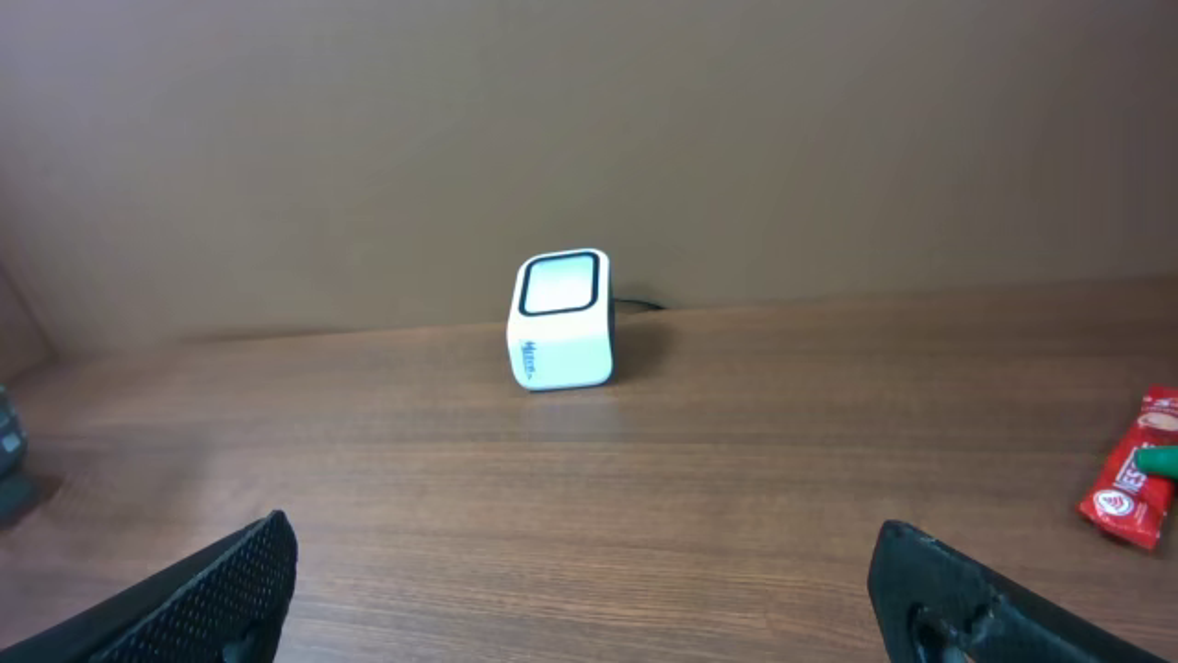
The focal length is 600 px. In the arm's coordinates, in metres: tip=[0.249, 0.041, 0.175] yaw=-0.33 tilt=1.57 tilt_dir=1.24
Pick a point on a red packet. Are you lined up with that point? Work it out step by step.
Red packet: at (1131, 496)
Where the gripper would land if lowered vertically: below the picture
Error right in the picture ≈ 0.252 m
Error up in the picture ≈ 0.168 m
Picture right, in the arm's axes = (cos(yaw), sin(yaw)) = (cos(-0.33), sin(-0.33)) = (0.946, -0.324)
Picture up, in the arm's axes = (-sin(yaw), cos(yaw)) = (0.324, 0.946)
Move = error right · picture right + error up · picture up = 0.252 · (0.946, -0.324) + 0.168 · (0.324, 0.946) = (0.293, 0.077) m
Goal = tip + move = (0.249, 0.041) + (0.293, 0.077) = (0.542, 0.118) m
Length of the move = √(0.293² + 0.077²) = 0.303 m
Lined up (within 0.02 m)? 0.303 ≥ 0.02, so no
